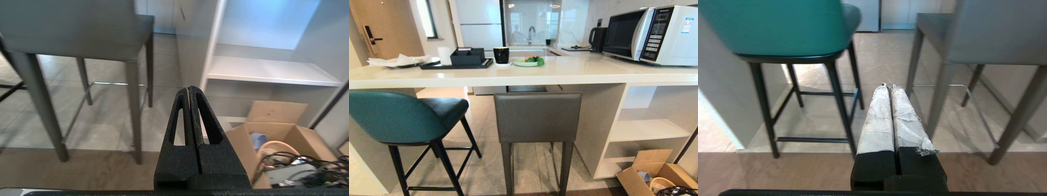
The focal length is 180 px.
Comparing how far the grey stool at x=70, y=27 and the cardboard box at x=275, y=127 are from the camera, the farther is the cardboard box.
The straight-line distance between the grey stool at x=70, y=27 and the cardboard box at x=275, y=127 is 0.93m.
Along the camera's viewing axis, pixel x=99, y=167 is 0.83m out.
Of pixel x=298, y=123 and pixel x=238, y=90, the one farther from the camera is pixel x=238, y=90.
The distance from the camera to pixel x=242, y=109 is 1.08m.
